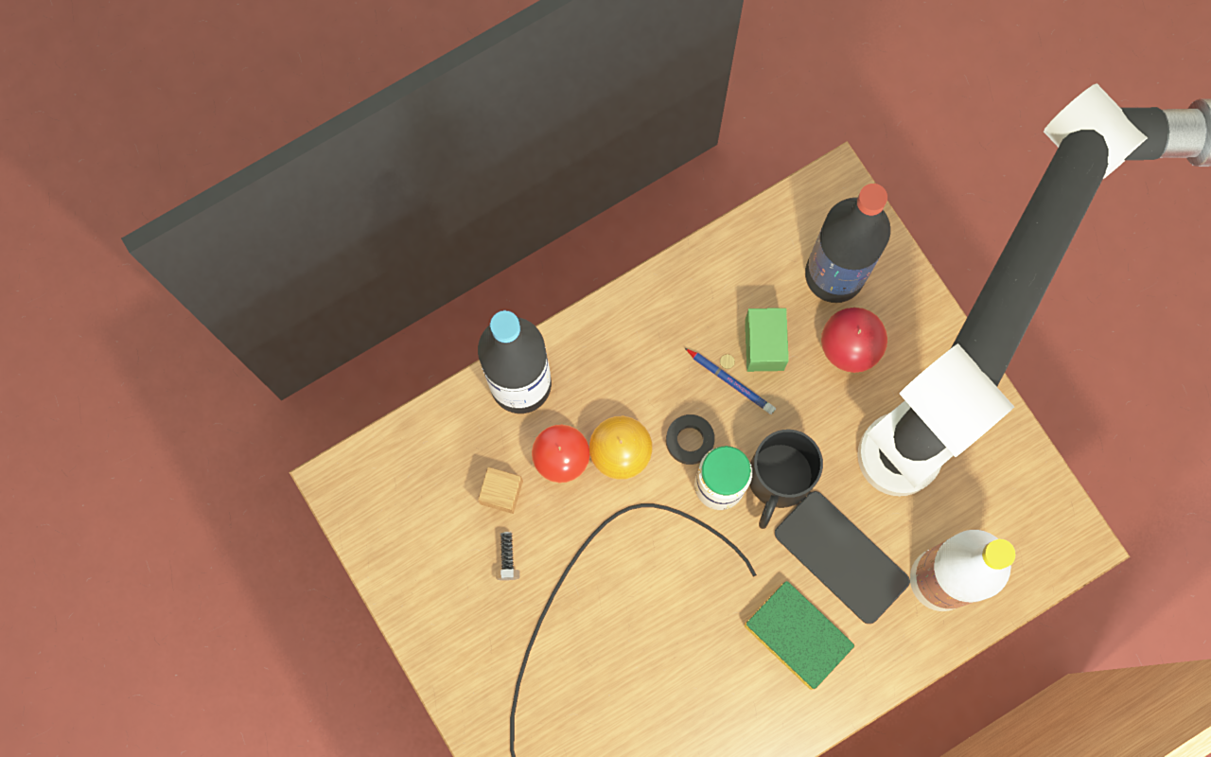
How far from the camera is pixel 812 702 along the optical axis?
75.03 inches

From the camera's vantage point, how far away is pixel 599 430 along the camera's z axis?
6.290ft

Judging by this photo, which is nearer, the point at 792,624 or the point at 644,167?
the point at 792,624

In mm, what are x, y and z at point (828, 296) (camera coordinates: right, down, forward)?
(274, -101, 1985)

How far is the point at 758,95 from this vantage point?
2.71 metres

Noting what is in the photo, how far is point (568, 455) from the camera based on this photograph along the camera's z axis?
190.5 centimetres

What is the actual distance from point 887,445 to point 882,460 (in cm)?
9.3

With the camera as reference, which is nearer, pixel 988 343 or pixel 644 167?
pixel 988 343

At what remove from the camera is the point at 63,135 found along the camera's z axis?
2703 mm

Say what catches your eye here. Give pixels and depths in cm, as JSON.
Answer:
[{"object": "bolt", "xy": [507, 559], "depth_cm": 192.6}, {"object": "bottle", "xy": [849, 245], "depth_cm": 180.7}]

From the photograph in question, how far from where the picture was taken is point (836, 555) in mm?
1933

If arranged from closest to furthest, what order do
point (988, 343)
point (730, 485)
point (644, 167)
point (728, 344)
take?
1. point (988, 343)
2. point (730, 485)
3. point (728, 344)
4. point (644, 167)

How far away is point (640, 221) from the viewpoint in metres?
2.67

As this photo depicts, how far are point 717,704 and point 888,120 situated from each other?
1191 mm

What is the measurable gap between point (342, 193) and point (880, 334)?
67.5 cm

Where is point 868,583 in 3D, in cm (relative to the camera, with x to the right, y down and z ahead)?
(31.3, 24.5, 192.6)

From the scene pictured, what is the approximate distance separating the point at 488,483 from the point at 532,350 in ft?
0.72

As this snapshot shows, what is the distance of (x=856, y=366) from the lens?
193.7 centimetres
